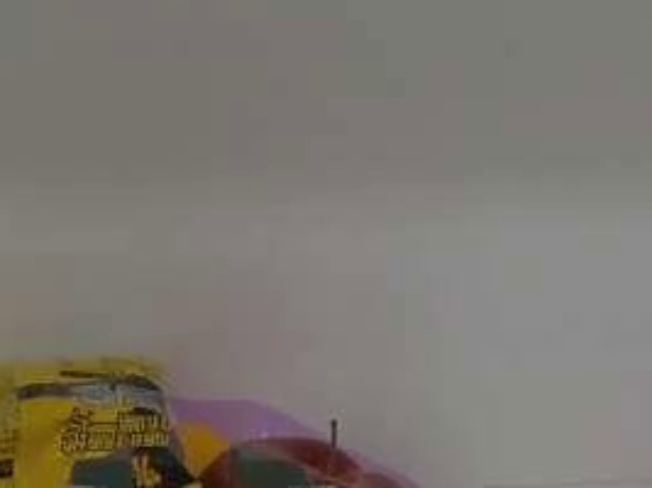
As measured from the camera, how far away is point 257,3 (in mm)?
409

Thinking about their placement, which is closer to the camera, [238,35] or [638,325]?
[238,35]

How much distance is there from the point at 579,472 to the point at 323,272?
19.0 centimetres

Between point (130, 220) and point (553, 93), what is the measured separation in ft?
0.664

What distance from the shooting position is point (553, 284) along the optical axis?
1.646 ft

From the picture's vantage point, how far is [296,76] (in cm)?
42.5

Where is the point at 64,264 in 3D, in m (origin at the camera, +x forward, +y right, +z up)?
(0.419, -0.117, -0.009)

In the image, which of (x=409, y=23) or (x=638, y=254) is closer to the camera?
(x=409, y=23)

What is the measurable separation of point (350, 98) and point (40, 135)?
0.138 meters

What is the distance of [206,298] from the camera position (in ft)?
1.460

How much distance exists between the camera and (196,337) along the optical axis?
1.470 ft

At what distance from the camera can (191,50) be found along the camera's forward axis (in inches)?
15.99

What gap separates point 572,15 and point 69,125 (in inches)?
9.05

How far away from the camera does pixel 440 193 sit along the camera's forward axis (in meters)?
0.466

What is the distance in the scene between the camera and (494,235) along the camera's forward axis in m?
0.483

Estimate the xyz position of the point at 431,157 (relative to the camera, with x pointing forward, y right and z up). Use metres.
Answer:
(0.458, 0.046, 0.040)

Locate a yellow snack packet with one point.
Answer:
(32,440)

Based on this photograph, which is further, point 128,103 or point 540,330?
point 540,330
